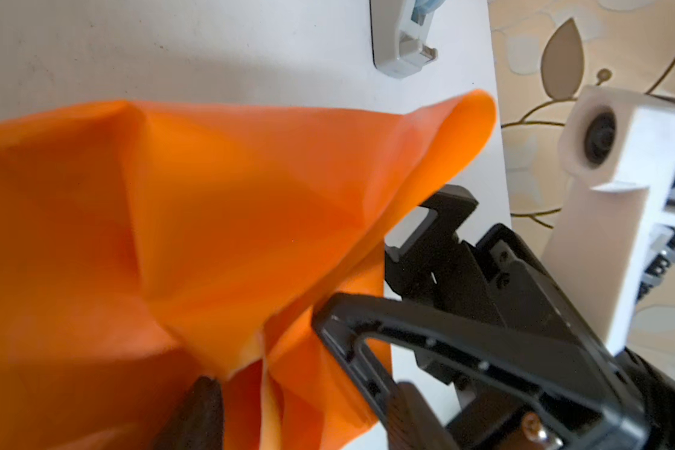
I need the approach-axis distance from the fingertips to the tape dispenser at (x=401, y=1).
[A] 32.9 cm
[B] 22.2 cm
A
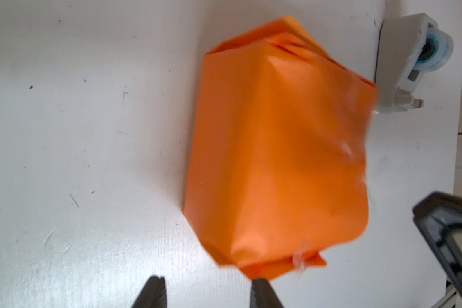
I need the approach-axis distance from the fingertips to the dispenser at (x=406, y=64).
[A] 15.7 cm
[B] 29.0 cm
B
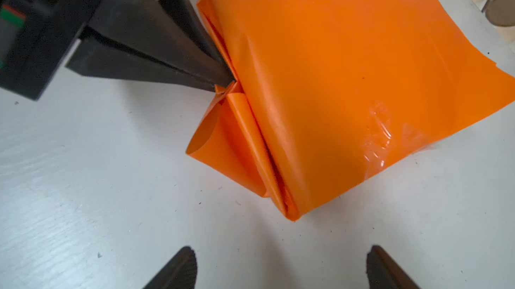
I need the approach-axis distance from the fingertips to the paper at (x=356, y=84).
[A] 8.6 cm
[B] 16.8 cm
A
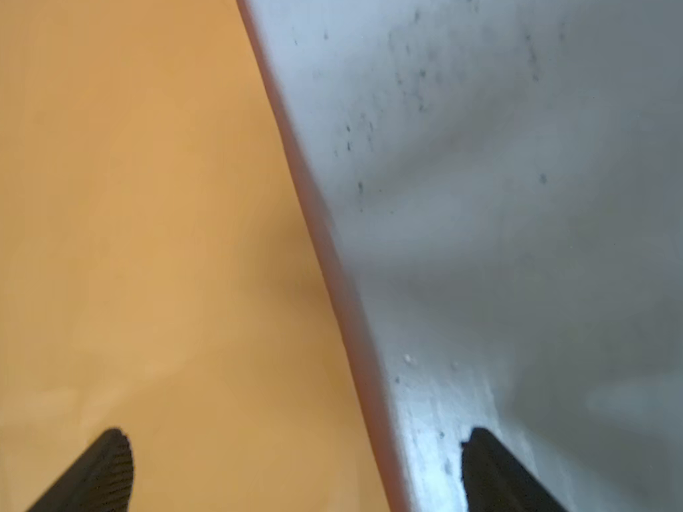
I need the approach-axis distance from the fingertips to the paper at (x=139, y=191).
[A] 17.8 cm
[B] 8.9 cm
B
